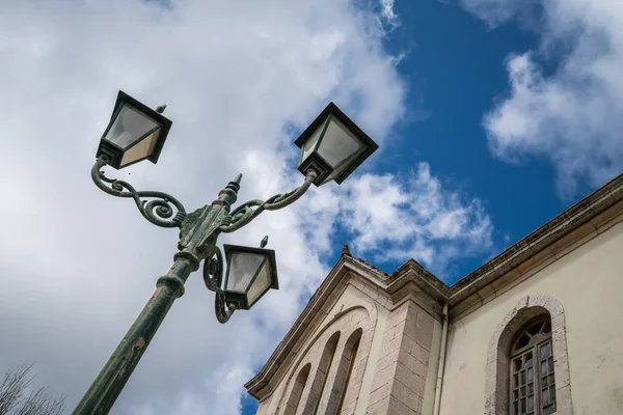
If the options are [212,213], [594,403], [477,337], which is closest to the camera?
[212,213]

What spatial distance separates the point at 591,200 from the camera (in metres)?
8.04

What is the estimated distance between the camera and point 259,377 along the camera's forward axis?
13617 mm

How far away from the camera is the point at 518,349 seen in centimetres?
805

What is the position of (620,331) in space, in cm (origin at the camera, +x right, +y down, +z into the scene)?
(368, 148, 644)

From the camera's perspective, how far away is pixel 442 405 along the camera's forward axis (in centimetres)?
827

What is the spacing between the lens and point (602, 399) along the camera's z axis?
6.04 metres

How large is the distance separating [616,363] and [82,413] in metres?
5.70

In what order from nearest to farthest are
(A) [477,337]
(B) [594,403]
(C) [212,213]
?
(C) [212,213] → (B) [594,403] → (A) [477,337]

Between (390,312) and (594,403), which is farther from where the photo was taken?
(390,312)

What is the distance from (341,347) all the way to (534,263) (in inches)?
163

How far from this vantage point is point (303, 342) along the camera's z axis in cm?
1275

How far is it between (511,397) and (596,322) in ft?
5.22

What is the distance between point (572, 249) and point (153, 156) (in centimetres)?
617

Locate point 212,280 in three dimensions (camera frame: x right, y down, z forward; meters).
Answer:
(-0.94, 0.69, 5.12)

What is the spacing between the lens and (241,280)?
17.6 feet

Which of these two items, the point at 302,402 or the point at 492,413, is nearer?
the point at 492,413

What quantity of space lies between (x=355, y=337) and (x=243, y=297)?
6.10 metres

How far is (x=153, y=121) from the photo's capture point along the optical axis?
5383mm

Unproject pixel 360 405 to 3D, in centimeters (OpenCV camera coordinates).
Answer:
(80, 320, 874)

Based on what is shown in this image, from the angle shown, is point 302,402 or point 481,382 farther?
point 302,402

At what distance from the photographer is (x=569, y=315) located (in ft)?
23.9

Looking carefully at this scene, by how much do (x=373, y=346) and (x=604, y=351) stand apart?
4113mm
